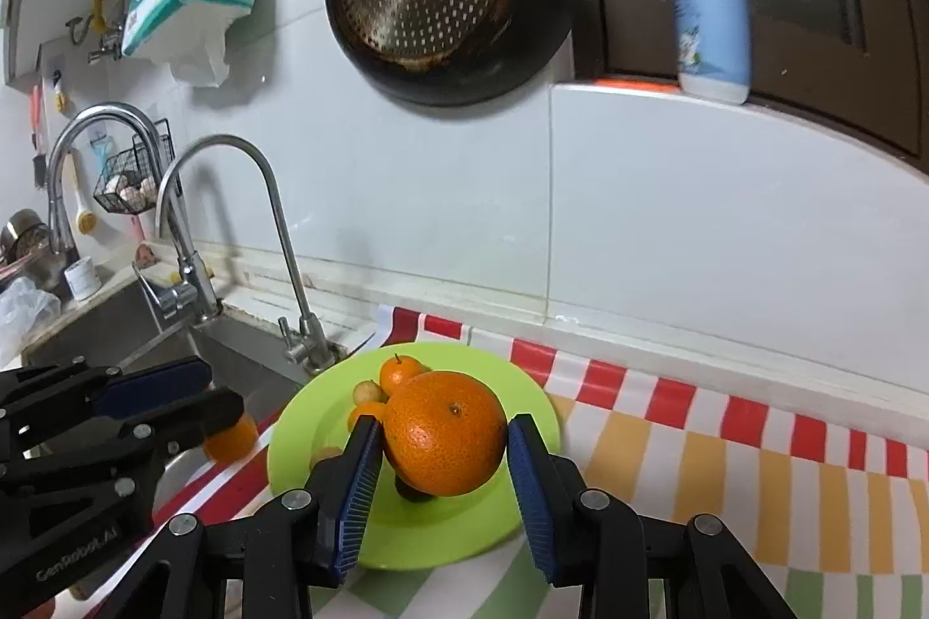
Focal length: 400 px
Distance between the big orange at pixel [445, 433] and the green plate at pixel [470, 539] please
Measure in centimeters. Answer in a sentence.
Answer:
From the big orange to the green plate it is 14.1 centimetres.
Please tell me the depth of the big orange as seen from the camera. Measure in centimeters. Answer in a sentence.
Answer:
From where the picture was taken, the big orange is about 10.6 centimetres away.
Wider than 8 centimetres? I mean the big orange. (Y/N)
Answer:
N
